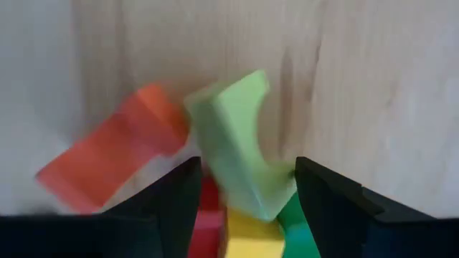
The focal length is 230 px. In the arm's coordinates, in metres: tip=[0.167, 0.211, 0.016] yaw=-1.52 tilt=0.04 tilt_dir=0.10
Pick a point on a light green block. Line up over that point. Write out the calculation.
Light green block: pixel (235, 152)
Where the gripper would land: (251, 168)
Gap right in the image ≈ -0.008 m
Gap up in the image ≈ 0.015 m
Image right, in the arm's axes = (cos(yaw), sin(yaw)) = (cos(-1.52), sin(-1.52)) = (0.051, -0.999)
Image up, in the arm's axes = (-sin(yaw), cos(yaw)) = (0.999, 0.051)
Move = gap right × image right + gap up × image up = -0.008 × (0.051, -0.999) + 0.015 × (0.999, 0.051) = (0.015, 0.009) m
Goal = tip + move = (0.167, 0.211) + (0.015, 0.009) = (0.182, 0.220) m
Length of the move = √(0.015² + 0.009²) = 0.017 m
Lined up already (within 0.02 m)? 0.017 < 0.02, so yes
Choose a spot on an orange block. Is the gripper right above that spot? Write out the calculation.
Orange block: pixel (107, 161)
Where the gripper would land: (251, 168)
Gap right in the image ≈ -0.065 m
Gap up in the image ≈ 0.005 m
Image right, in the arm's axes = (cos(yaw), sin(yaw)) = (cos(-1.52), sin(-1.52)) = (0.051, -0.999)
Image up, in the arm's axes = (-sin(yaw), cos(yaw)) = (0.999, 0.051)
Move = gap right × image right + gap up × image up = -0.065 × (0.051, -0.999) + 0.005 × (0.999, 0.051) = (0.002, 0.065) m
Goal = tip + move = (0.167, 0.211) + (0.002, 0.065) = (0.169, 0.276) m
Length of the move = √(0.002² + 0.065²) = 0.065 m
Lined up (within 0.02 m)? 0.065 ≥ 0.02, so no
